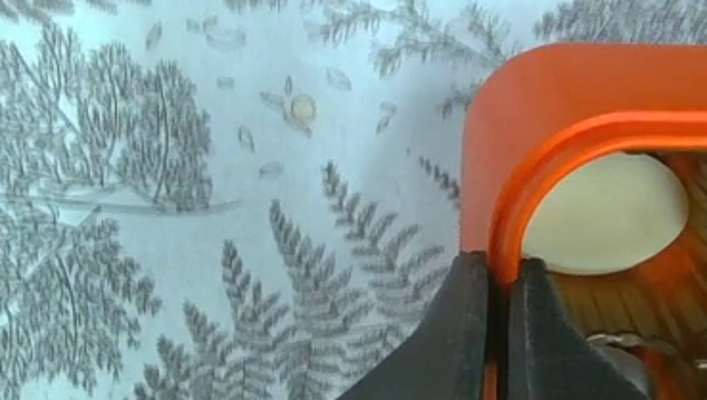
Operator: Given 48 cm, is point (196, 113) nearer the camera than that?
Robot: yes
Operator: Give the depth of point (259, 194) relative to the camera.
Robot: 25.7 cm
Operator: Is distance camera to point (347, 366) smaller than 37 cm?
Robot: yes
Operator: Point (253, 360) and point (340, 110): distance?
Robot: 7.9 cm
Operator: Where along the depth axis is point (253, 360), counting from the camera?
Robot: 25.1 cm
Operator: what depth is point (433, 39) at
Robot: 26.2 cm
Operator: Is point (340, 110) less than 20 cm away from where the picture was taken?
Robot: no
